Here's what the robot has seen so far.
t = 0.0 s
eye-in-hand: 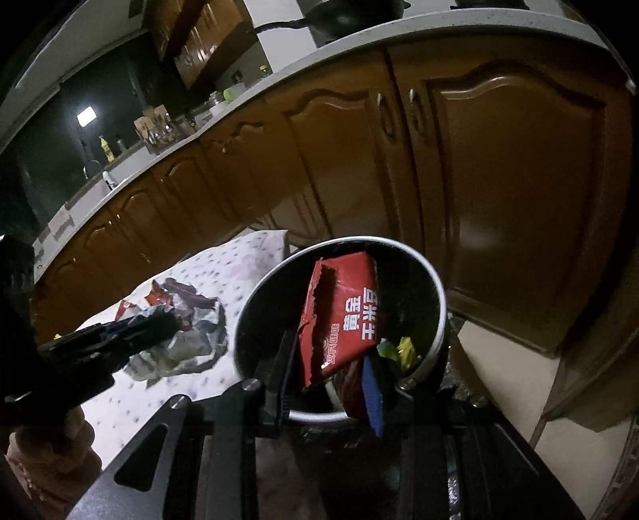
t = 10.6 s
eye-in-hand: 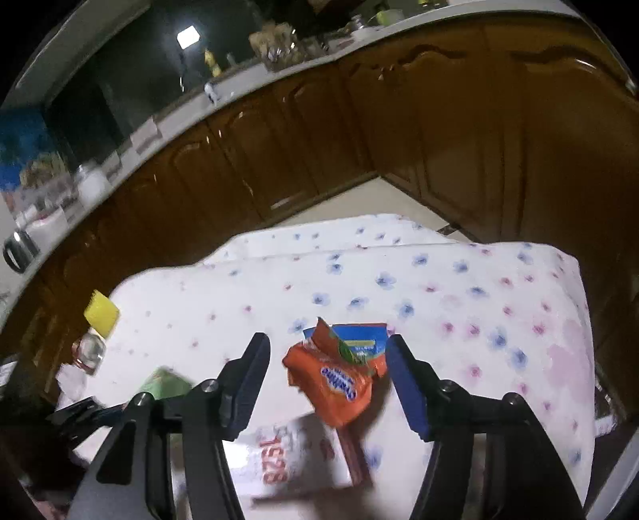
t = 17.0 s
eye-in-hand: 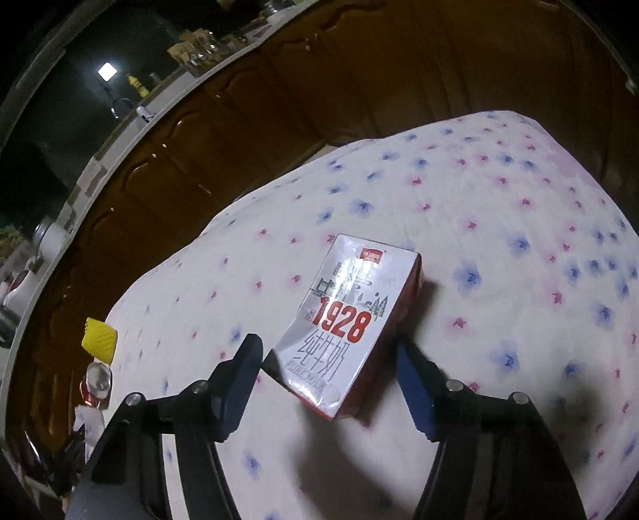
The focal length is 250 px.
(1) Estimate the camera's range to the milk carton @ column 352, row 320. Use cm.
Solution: 10
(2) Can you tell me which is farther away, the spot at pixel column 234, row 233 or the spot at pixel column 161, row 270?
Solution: spot at pixel column 161, row 270
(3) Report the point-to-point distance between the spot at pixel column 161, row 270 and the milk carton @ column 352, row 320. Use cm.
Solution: 35
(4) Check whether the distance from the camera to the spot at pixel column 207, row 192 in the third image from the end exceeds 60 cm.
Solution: Yep
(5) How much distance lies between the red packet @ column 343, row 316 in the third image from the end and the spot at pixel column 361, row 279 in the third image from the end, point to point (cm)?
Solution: 2
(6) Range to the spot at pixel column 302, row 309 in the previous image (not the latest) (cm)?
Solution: 20
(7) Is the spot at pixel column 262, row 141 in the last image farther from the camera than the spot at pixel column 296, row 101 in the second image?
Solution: Yep
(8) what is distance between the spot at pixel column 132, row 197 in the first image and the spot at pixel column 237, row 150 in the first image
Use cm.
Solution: 73
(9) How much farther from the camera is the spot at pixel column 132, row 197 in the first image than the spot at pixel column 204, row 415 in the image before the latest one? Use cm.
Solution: 98
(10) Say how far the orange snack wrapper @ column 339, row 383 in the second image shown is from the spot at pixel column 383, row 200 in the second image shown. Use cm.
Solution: 112
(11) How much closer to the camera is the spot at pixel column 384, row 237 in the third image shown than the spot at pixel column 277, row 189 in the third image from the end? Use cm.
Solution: 79
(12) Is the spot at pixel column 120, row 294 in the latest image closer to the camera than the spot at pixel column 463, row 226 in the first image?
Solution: Nope
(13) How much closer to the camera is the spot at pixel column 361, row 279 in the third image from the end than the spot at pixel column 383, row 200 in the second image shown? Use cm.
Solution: 99
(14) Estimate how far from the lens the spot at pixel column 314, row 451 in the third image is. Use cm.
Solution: 10
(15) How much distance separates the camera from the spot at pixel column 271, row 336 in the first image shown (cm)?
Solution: 27
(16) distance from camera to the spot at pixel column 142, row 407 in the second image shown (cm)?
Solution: 6
